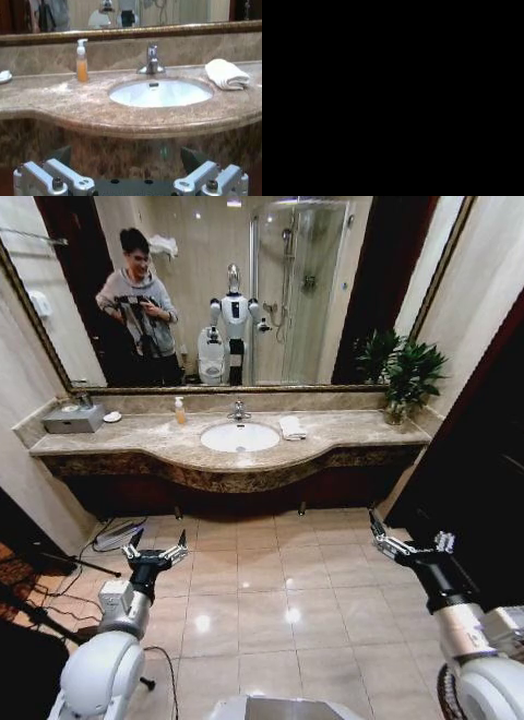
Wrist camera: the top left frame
<question>How much jaw opening does the towel located at (226, 75) require? Answer in a sentence.</question>
<answer>The real-world width of the towel located at (226, 75) is close to 88 mm.</answer>
<question>which of the chrome faucet located at (152, 59) and the towel located at (226, 75) does the camera see from farther away
Answer in a sentence.</question>
<answer>For the chrome faucet located at (152, 59) versus the towel located at (226, 75), the deeper object is the chrome faucet.</answer>
